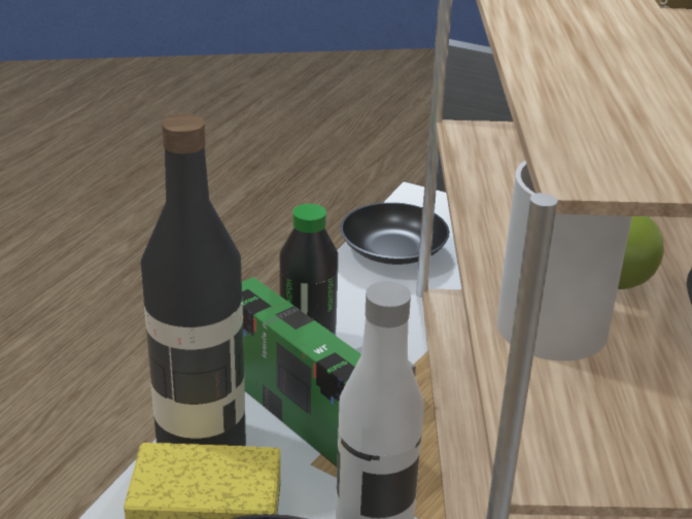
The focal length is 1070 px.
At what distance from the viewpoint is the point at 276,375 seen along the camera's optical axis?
3.027 feet

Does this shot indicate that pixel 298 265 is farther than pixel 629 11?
Yes

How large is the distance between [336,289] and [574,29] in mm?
396

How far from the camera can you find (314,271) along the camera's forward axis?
0.97m

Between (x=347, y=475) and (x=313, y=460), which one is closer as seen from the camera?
(x=347, y=475)

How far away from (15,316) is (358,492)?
5.832 ft

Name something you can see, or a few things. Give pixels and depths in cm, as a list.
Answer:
- bottle (380,416): 73.0 cm
- bowl (390,232): 121.9 cm

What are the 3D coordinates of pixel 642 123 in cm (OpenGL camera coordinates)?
(15.6, 7.2, -56.2)

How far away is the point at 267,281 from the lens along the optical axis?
8.304 feet

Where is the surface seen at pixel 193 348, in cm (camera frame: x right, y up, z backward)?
(-11.6, -6.8, -81.7)

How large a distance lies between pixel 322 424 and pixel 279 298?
12.1 centimetres

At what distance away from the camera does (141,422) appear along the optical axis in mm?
2098

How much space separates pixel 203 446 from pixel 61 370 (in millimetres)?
1450

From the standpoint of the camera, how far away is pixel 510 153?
958 millimetres

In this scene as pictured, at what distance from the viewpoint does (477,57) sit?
4.429 feet

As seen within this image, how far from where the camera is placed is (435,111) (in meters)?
1.00

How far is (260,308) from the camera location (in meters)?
0.93
